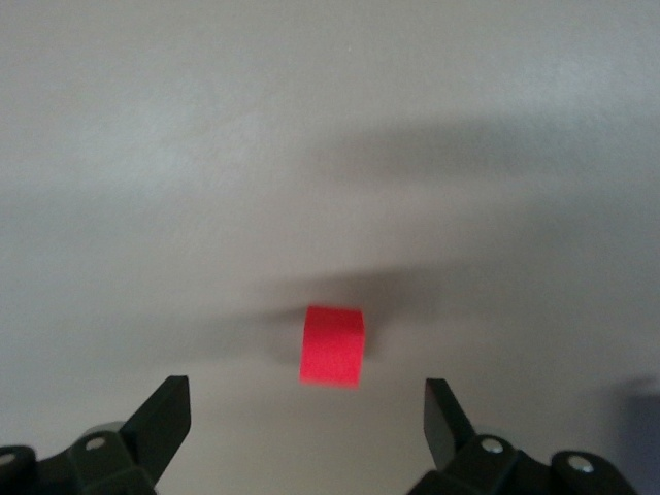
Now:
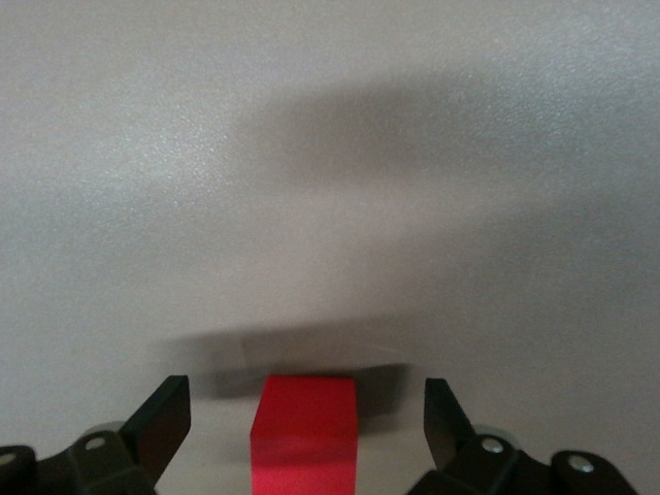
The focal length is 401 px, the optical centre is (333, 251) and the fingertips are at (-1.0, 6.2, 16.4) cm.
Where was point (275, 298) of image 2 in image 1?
[313, 259]
